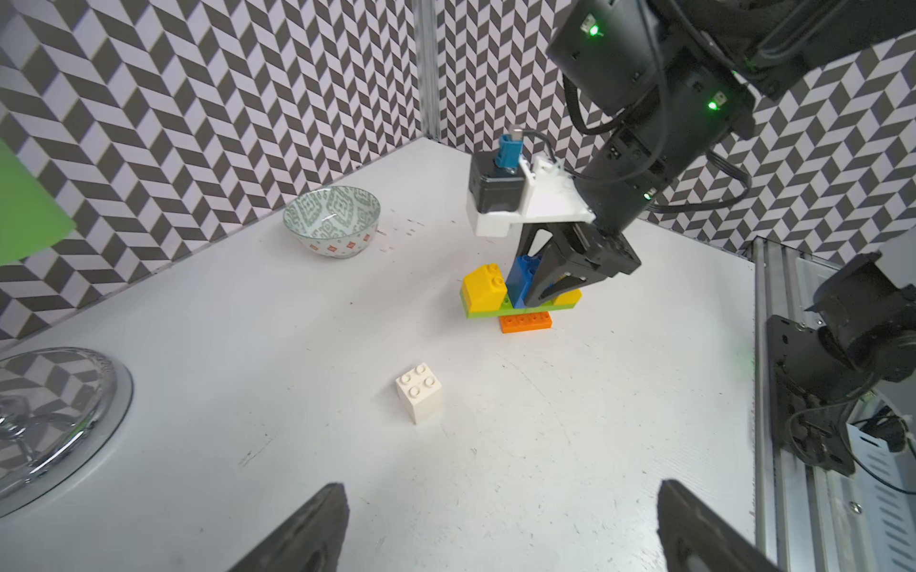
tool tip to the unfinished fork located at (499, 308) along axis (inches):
9.1
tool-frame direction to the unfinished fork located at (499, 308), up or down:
down
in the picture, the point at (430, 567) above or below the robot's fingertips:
below
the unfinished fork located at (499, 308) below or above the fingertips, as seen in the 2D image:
above
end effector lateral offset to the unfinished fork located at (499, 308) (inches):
right by 0.8
